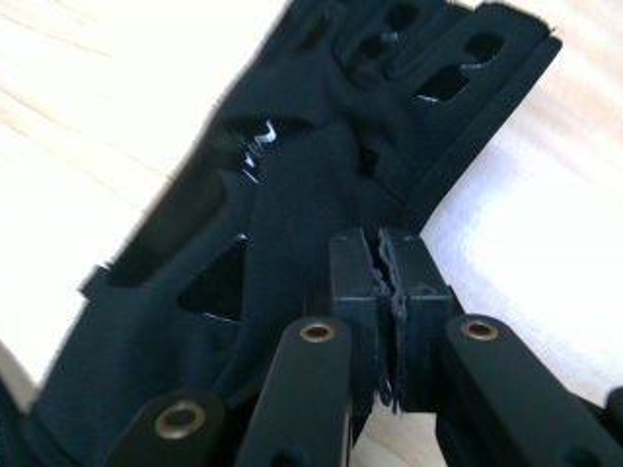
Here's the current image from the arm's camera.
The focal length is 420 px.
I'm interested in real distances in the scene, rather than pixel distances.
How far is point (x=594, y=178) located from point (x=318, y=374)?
roughly 0.139 m
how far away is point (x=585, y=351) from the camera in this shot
Looks like 0.134 m.
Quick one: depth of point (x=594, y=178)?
It's 0.147 m away.
